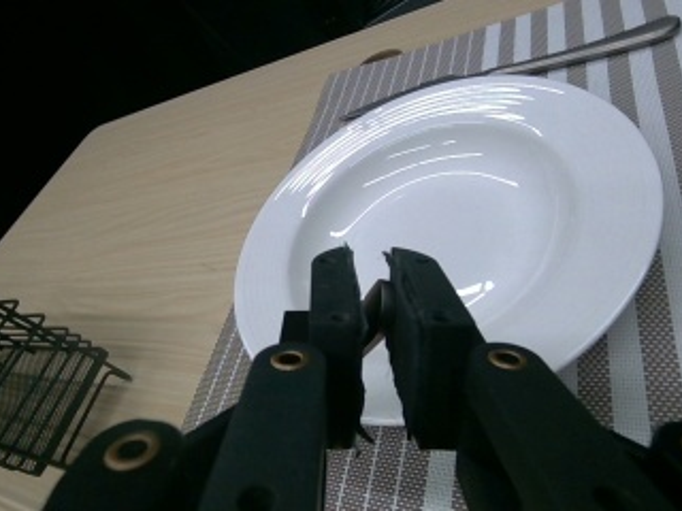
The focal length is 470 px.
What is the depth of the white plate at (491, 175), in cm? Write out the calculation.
Actual size: about 21.1 cm
Edge pixels: (263, 207), (658, 230)
Apparent size = sqrt((658 - 263)^2 + (230 - 207)^2) = 396 px
Depth = focal length * actual size / apparent size = 470 * 21.1 / 396 = 25.0 cm
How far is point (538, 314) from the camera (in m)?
0.182
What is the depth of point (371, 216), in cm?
29.2
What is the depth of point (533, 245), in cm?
22.3
